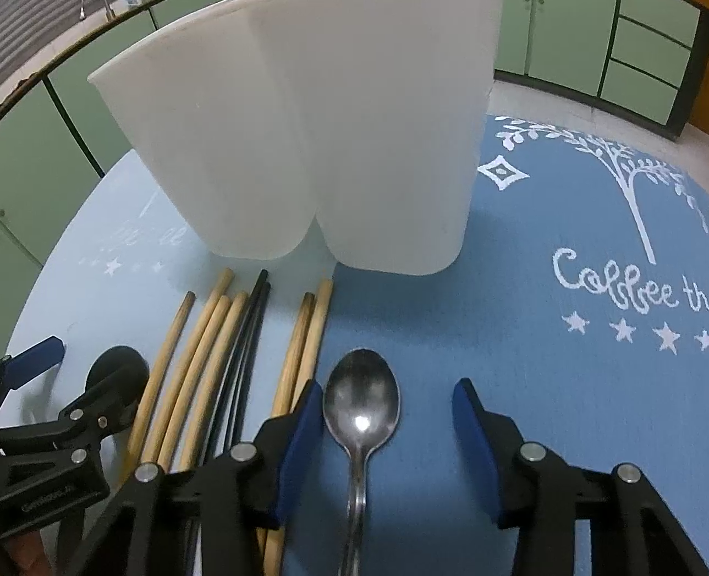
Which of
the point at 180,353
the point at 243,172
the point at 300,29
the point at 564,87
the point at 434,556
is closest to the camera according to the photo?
the point at 300,29

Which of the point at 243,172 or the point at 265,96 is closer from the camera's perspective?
the point at 265,96

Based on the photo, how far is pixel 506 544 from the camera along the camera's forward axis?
3.27 inches

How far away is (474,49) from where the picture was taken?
2.53 inches

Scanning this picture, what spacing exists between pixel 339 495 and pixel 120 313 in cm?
16.6

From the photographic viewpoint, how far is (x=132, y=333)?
162mm

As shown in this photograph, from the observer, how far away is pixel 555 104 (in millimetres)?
1146

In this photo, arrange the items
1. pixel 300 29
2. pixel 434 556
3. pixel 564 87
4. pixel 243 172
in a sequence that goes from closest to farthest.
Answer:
pixel 300 29, pixel 434 556, pixel 243 172, pixel 564 87

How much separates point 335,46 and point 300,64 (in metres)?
0.012

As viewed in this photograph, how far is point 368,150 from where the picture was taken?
9.7 centimetres

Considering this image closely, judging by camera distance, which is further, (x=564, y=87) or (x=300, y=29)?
(x=564, y=87)

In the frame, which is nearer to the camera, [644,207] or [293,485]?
[293,485]

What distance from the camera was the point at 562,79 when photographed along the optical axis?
44.06 inches

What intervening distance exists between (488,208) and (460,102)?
9.6 cm

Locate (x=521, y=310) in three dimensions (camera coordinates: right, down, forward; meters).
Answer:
(0.071, 0.009, 0.131)

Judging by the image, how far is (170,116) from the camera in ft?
0.313

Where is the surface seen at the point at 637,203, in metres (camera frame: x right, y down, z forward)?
(0.176, -0.058, 0.152)

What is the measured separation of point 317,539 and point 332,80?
146 mm

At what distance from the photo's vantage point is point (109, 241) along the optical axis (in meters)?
0.217

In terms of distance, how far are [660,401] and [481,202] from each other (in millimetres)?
136

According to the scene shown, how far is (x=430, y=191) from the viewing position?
0.354 feet

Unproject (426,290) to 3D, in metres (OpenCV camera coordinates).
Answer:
(0.031, 0.001, 0.145)

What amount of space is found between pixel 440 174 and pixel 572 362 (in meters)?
0.091
